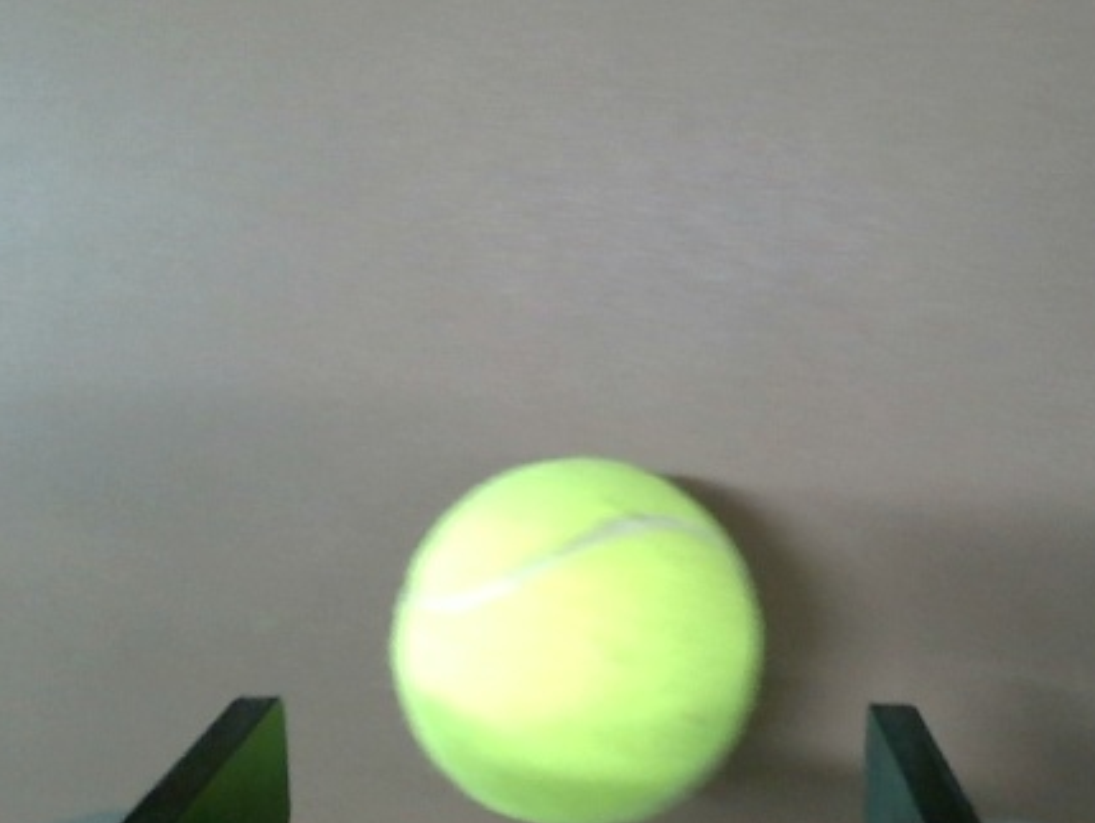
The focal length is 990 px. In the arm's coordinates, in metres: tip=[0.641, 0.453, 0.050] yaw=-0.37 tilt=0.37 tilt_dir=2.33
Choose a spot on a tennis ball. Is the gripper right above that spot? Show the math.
Tennis ball: at (579, 625)
Going straight down, the gripper lands at: (585, 727)
Offset right in the image ~ 0.001 m
Offset up in the image ~ 0.019 m
Image right, in the arm's axes = (cos(yaw), sin(yaw)) = (cos(-0.37), sin(-0.37)) = (0.932, -0.362)
Image up, in the arm's axes = (-sin(yaw), cos(yaw)) = (0.362, 0.932)
Move = offset right * image right + offset up * image up = 0.001 * (0.932, -0.362) + 0.019 * (0.362, 0.932) = (0.008, 0.017) m
New position = tip + move = (0.641, 0.453) + (0.008, 0.017) = (0.649, 0.470) m
Length of the move = sqrt(0.008**2 + 0.017**2) = 0.019 m
Lined up (within 0.02 m)? 0.019 < 0.02, so yes
